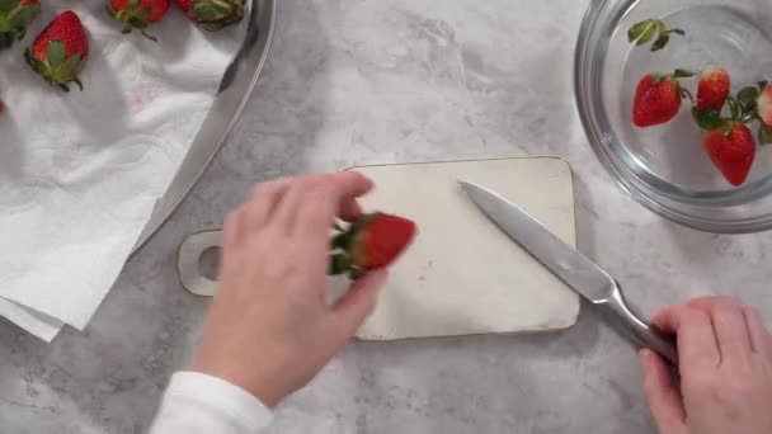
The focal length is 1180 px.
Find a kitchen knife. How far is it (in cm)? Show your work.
Location: (572, 268)
Edges: (460, 182), (676, 359)
Apparent size = √((676 - 460)² + (359 - 182)²) = 279 px
Actual size ≈ 20.7 cm
Distance from the camera = focal length · actual size / apparent size = 1180 · 20.7 / 279 = 87.5 cm
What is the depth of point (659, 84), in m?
0.88
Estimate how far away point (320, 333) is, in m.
0.73
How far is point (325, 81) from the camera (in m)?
0.92
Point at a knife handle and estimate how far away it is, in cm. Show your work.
Location: (638, 326)
Edges: (605, 300), (677, 362)
Apparent size = √((677 - 605)² + (362 - 300)²) = 95 px
Actual size ≈ 7.0 cm
Distance from the camera = focal length · actual size / apparent size = 1180 · 7.0 / 95 = 86.9 cm
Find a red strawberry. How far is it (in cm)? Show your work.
Location: (371, 244)
Edges: (330, 268), (413, 222)
Apparent size = √((413 - 330)² + (268 - 222)²) = 95 px
Actual size ≈ 6.3 cm
Distance from the camera = focal length · actual size / apparent size = 1180 · 6.3 / 95 = 78.3 cm
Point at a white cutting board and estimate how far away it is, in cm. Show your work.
Location: (470, 251)
Edges: (358, 333), (572, 193)
Apparent size = √((572 - 358)² + (333 - 193)²) = 256 px
Actual size ≈ 19.2 cm
Distance from the camera = focal length · actual size / apparent size = 1180 · 19.2 / 256 = 88.5 cm
